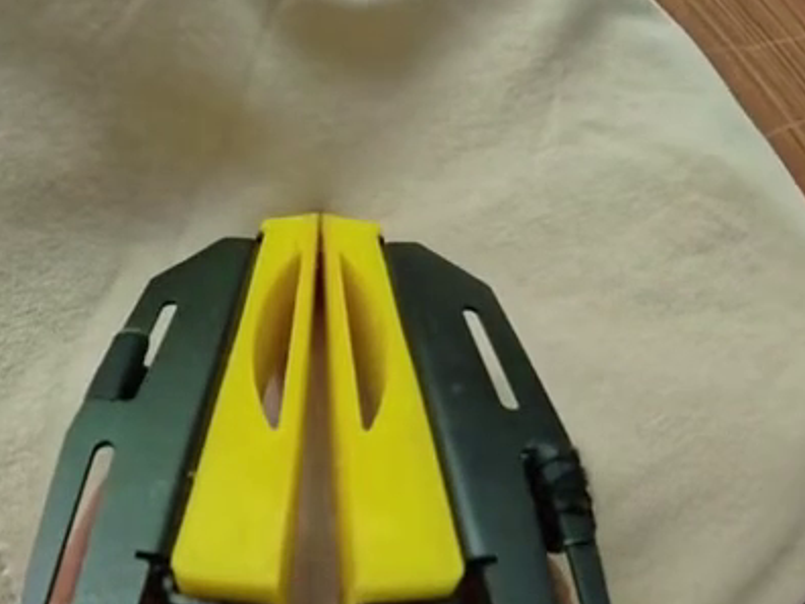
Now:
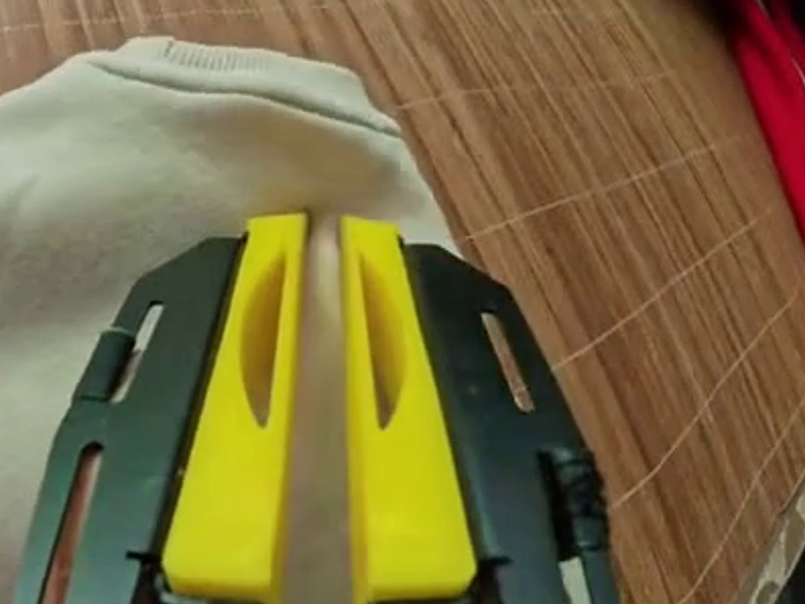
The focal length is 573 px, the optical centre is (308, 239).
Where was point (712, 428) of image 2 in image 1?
out of view
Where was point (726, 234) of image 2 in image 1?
[797, 42]
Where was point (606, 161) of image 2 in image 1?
out of view
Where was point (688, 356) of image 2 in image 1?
[778, 100]
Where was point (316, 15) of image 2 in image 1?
out of view
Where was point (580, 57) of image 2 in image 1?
out of view
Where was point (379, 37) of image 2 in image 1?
out of view
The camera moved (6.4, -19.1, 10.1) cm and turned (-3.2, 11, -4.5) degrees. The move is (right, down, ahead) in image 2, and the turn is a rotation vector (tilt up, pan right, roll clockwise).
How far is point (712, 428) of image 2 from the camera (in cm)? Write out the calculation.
Match in image 1: out of view, so can't triangulate
Estimated depth: about 32.4 cm
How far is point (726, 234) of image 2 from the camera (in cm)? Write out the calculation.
Match in image 1: (797, 42)
Lens distortion: too large to triangulate
Estimated depth: about 42.6 cm
